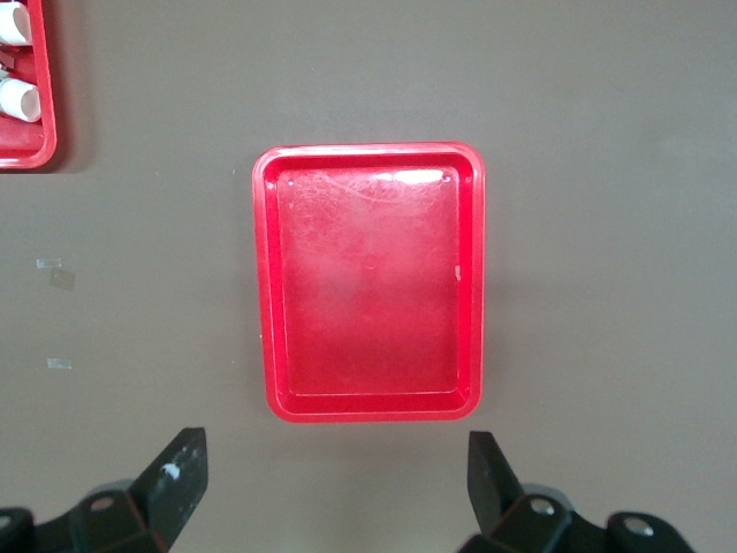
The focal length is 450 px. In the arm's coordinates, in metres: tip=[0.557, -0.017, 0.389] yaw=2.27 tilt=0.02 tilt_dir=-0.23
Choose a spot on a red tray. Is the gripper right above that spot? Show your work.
Red tray: at (370, 229)
Going straight down, the gripper lands at: (365, 285)
Gap right in the image ~ 0.006 m
Gap up in the image ~ 0.068 m
Image right, in the arm's axes = (cos(yaw), sin(yaw)) = (cos(2.27), sin(2.27)) = (-0.644, 0.765)
Image up, in the arm's axes = (-sin(yaw), cos(yaw)) = (-0.765, -0.644)
Move = gap right * image right + gap up * image up = 0.006 * (-0.644, 0.765) + 0.068 * (-0.765, -0.644) = (-0.056, -0.039) m
Target = tip + move = (0.557, -0.017) + (-0.056, -0.039) = (0.501, -0.056) m
Length of the move = sqrt((-0.056)**2 + (-0.039)**2) = 0.068 m
Lined up (within 0.02 m)? 0.068 >= 0.02, so no
